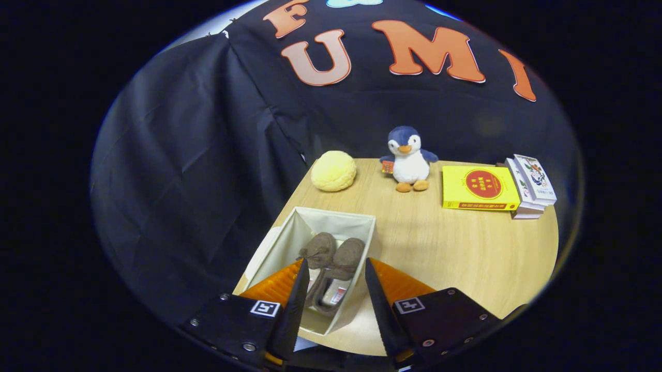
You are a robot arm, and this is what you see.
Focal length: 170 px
The real-world distance between point [330, 225] and the yellow book at [480, 188] is approximately 0.465 m.
Of point [263, 304] and point [451, 249], the one with the larger depth is point [451, 249].
The z-distance from the camera to the wooden table at [455, 253] is 0.336 m.
Point [421, 212] sits 0.464 m from the camera.
Taking the storage box at [289, 235] as the reference, the yellow bun-shaped cushion at [333, 171] is farther away by 0.187 m.
The penguin plush at [408, 160] appears at a camera distance of 0.483 m.
Between point [476, 195] and point [332, 91], the greater distance from the camera belongs to point [332, 91].
The camera's distance to point [441, 219] comes out to 0.421 m.
